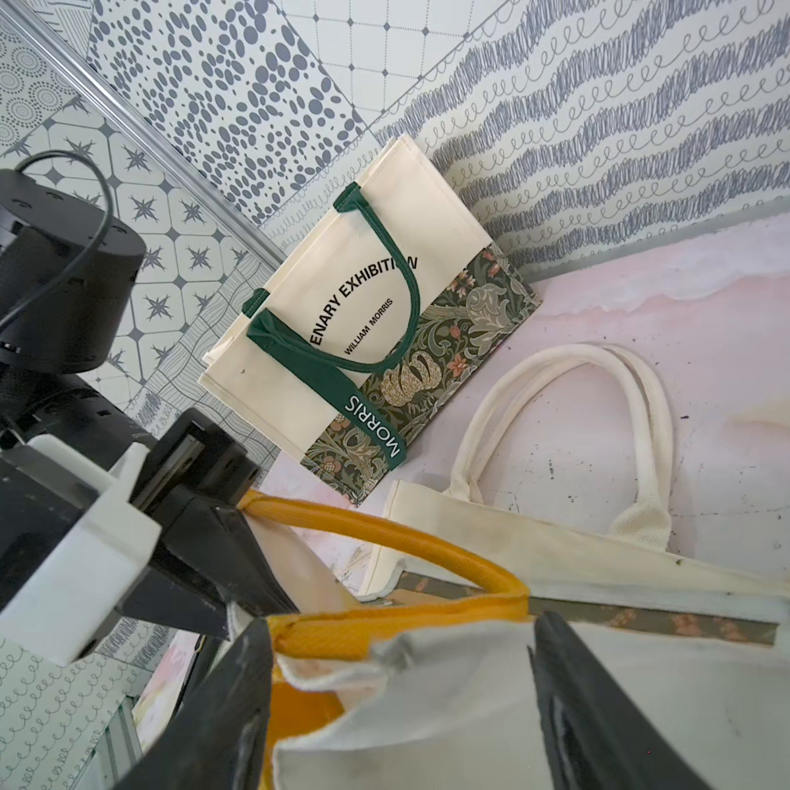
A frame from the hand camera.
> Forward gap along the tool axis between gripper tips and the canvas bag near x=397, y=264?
about 435 mm
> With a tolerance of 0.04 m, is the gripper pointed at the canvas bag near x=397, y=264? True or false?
true
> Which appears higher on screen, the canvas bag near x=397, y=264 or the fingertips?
the canvas bag near x=397, y=264
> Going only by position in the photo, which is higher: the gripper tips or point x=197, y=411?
point x=197, y=411
